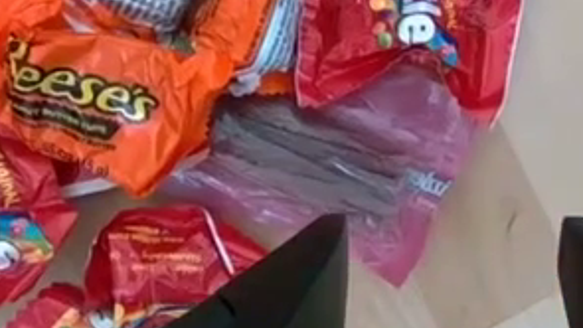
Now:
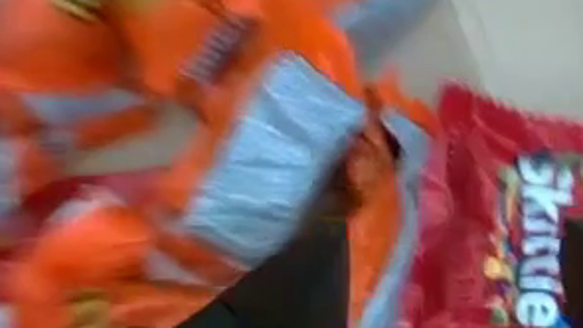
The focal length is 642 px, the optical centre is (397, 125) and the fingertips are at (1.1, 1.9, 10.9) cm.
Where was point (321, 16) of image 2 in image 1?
out of view
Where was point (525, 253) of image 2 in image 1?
out of view
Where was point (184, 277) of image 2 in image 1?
[101, 31]
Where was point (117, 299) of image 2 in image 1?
[38, 41]
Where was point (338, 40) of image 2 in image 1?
out of view
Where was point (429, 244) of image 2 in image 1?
out of view
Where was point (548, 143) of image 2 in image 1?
out of view
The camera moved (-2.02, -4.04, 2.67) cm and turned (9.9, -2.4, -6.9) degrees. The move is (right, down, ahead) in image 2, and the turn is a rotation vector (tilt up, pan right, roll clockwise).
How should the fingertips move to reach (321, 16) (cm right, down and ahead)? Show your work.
In image 1: out of view, so can't triangulate
Depth ~ 16.0 cm
Right of the camera = (x - centre x) * depth / focal length = (321 - 397) * 16.0 / 642 = -1.9 cm
Down from the camera = (y - centre y) * depth / focal length = (16 - 125) * 16.0 / 642 = -2.7 cm
From the fingertips = (right, down, depth) - fingertips = (-1.9, -2.7, 16.0) - (1.1, 1.9, 10.9) = (-3.0, -4.6, 5.1) cm
Between the fingers? no
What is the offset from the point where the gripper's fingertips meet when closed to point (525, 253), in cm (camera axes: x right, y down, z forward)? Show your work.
In image 1: out of view, so can't triangulate
Depth ~ 16.8 cm
Right of the camera = (x - centre x) * depth / focal length = (525 - 397) * 16.8 / 642 = 3.3 cm
Down from the camera = (y - centre y) * depth / focal length = (253 - 125) * 16.8 / 642 = 3.3 cm
From the fingertips = (right, down, depth) - fingertips = (3.3, 3.3, 16.8) - (1.1, 1.9, 10.9) = (2.2, 1.4, 5.9) cm
Between the fingers? no
